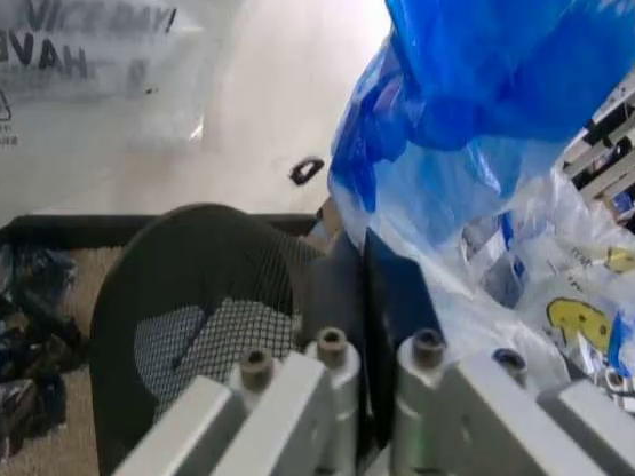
Seen from the camera, point (293, 431) lies at a depth of 6.6 cm.
Measured from the camera, point (532, 131) is 10.9 cm away.
Relative to the camera, point (556, 322) sits at a depth of 69.8 cm.
Point (382, 277) has a depth from the camera of 11.0 cm.
The distance between the lens and point (176, 129) is 36.7 cm.
The camera's distance to point (481, 373) comes out to 7.3 cm.
